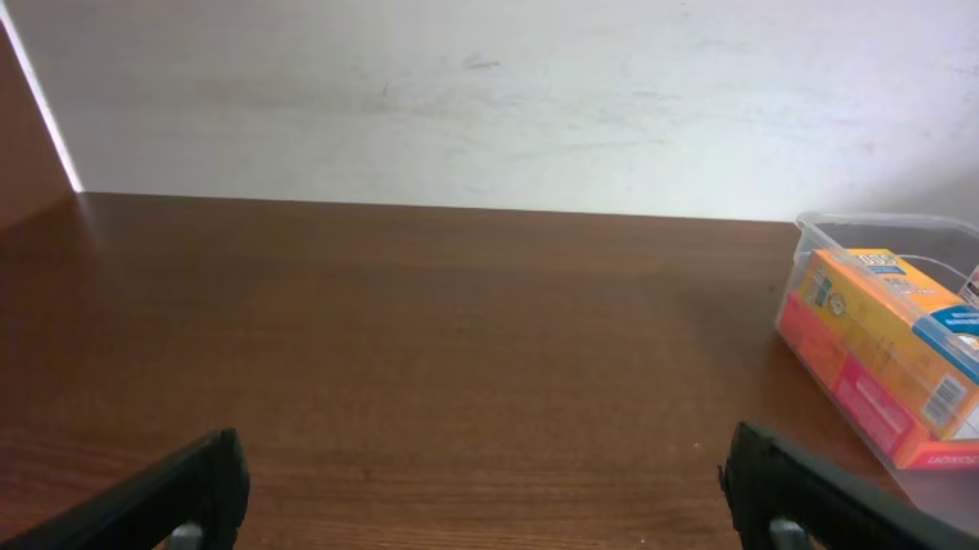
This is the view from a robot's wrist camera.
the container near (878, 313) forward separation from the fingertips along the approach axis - 20 centimeters
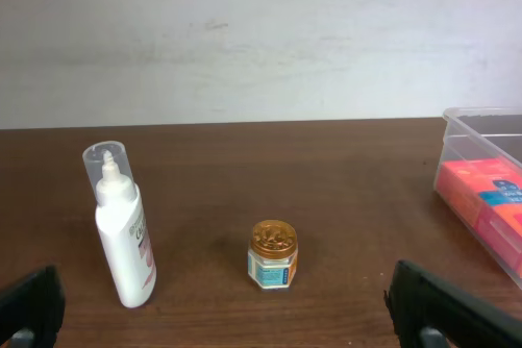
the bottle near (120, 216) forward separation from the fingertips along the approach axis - 13 centimeters
